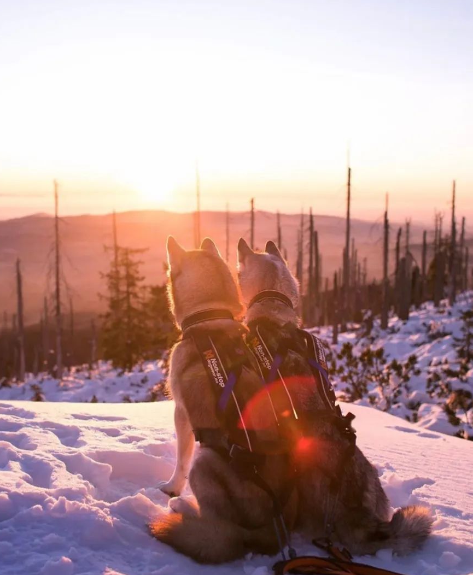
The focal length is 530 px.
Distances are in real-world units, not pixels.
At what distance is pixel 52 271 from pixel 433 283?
4169cm

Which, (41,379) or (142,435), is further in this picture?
(41,379)

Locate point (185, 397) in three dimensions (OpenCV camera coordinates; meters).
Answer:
(-0.41, 0.89, 4.25)

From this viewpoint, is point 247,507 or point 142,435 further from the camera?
point 142,435

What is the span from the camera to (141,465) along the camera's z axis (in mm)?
4975

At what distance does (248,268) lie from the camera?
5447mm

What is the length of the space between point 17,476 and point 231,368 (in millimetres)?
1911

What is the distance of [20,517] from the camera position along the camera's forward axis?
3.44 meters

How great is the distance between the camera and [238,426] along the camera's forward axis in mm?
3836

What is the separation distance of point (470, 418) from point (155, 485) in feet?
49.8

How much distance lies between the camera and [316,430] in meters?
3.91

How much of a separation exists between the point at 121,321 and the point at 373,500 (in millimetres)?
39809

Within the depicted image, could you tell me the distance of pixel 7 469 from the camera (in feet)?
13.9

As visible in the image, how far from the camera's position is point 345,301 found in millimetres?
43404

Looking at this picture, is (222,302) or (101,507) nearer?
(101,507)

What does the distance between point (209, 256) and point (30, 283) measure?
5895 cm

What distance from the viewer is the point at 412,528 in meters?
3.85

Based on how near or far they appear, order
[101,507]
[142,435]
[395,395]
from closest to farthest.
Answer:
1. [101,507]
2. [142,435]
3. [395,395]

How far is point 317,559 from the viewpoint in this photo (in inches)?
131

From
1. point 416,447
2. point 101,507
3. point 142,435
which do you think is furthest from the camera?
point 416,447

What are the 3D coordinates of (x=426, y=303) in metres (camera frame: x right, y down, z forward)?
(17.95, 1.50, 50.71)

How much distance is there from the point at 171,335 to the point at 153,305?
31.5 m

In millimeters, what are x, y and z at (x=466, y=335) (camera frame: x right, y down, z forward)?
(11952, 2499, 27853)
